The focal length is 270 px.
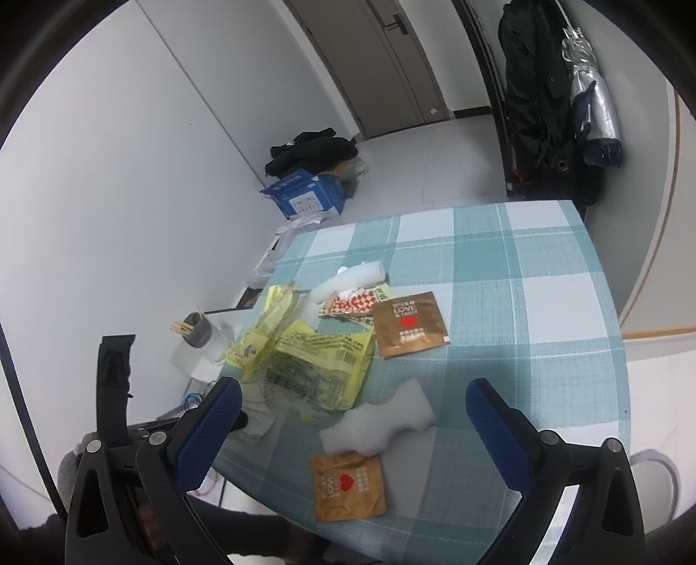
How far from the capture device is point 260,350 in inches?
9.97

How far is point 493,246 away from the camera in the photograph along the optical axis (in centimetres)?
26.1

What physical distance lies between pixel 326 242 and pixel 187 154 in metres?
0.97

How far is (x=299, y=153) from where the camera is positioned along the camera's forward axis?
110.3 centimetres

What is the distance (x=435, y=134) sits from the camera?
5.528 ft

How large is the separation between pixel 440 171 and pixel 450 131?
72.0 cm

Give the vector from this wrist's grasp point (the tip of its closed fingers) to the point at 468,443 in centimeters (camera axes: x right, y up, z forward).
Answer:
(8.1, -6.7, 3.3)

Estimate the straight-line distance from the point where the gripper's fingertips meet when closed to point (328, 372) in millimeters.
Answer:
110

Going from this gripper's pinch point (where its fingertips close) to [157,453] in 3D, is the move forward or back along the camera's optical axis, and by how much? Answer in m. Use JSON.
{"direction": "back", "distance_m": 0.077}

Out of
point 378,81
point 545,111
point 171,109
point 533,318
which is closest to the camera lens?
point 533,318

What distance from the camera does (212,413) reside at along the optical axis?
0.08 meters

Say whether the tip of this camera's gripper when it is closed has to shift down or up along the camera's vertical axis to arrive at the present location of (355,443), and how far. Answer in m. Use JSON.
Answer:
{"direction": "down", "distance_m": 0.070}

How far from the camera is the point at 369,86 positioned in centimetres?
179.8

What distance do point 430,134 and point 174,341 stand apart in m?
2.11

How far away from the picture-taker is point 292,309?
13.25 inches

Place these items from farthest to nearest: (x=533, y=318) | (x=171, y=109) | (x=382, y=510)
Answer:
(x=171, y=109)
(x=533, y=318)
(x=382, y=510)

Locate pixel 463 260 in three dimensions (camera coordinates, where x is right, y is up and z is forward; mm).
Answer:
(117, 44, 270)

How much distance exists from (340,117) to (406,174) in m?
1.23

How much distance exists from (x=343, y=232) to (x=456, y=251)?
18.5 centimetres

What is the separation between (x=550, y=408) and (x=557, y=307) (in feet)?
0.30

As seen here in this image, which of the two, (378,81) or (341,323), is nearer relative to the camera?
(341,323)

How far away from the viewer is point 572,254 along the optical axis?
0.20 meters

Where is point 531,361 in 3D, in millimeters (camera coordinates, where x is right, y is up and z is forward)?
(139, -48, 175)

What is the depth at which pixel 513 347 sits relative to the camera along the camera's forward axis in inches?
7.48

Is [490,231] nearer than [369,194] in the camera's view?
Yes

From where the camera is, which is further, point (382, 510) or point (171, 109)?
point (171, 109)

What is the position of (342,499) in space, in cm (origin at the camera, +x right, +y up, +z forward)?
(-1.0, -15.4, 16.8)
